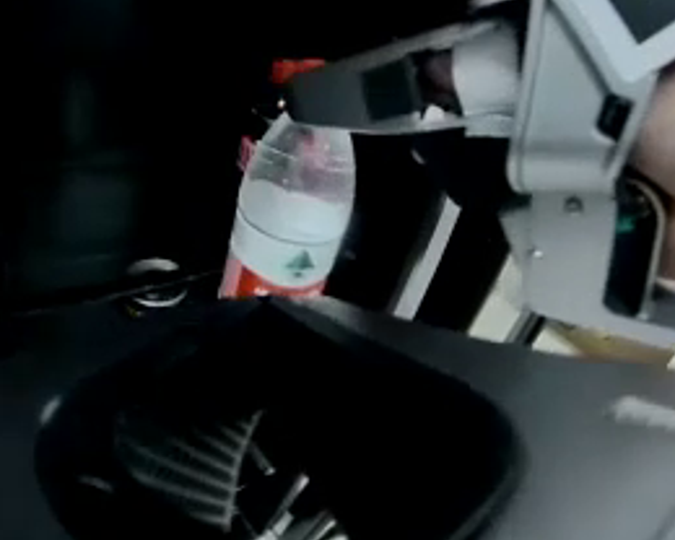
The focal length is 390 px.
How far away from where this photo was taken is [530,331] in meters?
0.67

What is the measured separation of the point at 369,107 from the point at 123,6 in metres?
0.35

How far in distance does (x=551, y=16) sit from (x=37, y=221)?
50.8 centimetres

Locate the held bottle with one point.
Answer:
[292, 203]

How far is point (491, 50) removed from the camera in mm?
100

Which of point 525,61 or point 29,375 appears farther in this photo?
point 525,61

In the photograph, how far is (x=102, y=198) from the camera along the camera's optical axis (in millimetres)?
426

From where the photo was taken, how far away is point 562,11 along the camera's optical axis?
7.7cm

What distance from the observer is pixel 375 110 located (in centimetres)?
12.9

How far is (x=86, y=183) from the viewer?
1.312 feet

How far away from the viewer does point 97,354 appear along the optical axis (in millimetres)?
67

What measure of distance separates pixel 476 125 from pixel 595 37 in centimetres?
4.9

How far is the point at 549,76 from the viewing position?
86 millimetres

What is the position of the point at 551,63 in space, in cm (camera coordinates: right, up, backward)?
(5.5, 4.5, -8.4)

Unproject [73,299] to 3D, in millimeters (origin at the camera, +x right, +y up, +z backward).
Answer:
(-166, -31, -229)

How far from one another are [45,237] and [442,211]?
0.44m

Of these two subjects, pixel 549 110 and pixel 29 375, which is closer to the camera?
pixel 29 375
